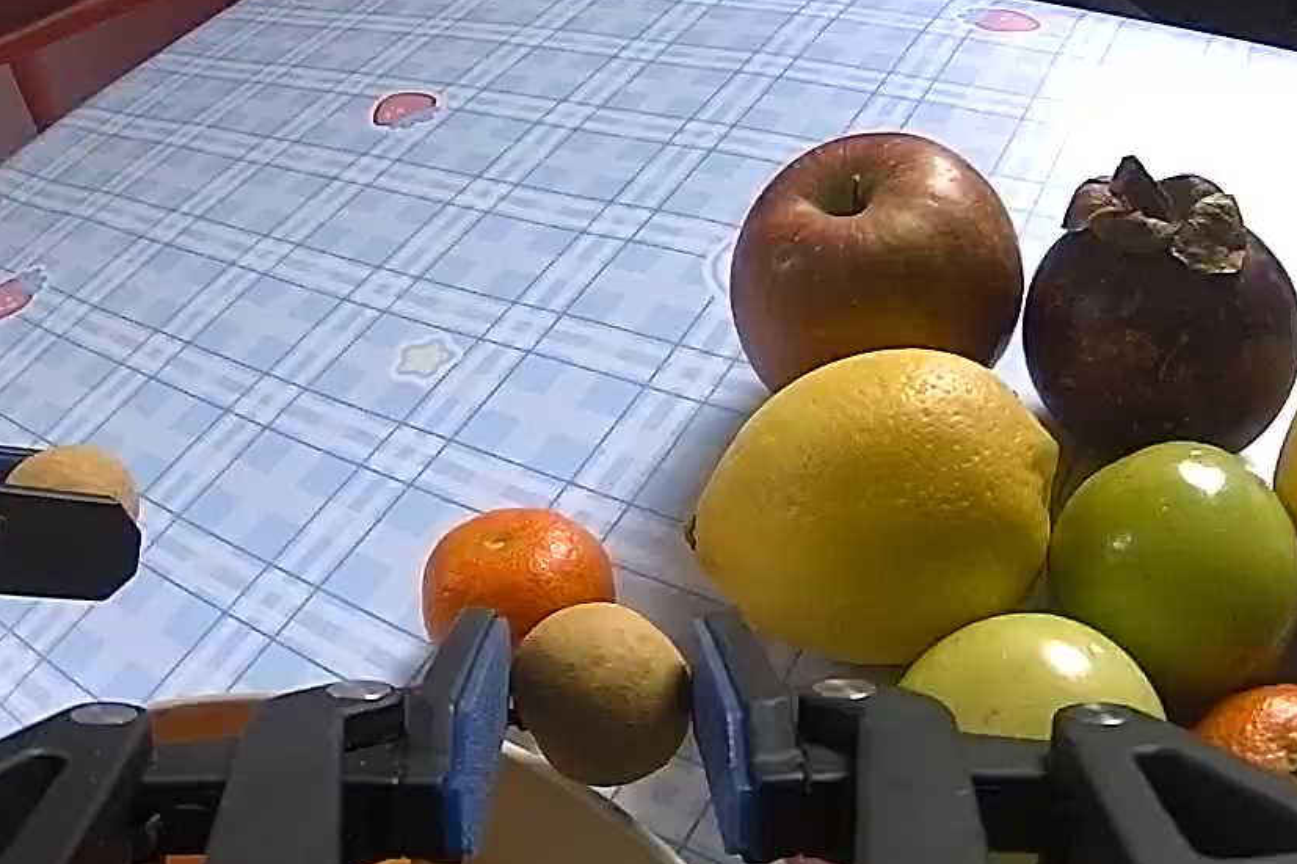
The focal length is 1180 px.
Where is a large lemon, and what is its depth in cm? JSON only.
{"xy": [875, 505], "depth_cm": 18.3}
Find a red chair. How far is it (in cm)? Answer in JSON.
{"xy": [93, 2], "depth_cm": 81.3}
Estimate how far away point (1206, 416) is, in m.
0.204
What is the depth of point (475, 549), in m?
0.218
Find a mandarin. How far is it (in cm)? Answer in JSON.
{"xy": [518, 568], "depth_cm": 21.2}
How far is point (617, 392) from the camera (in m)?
0.285
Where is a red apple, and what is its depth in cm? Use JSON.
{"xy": [875, 259], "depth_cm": 22.3}
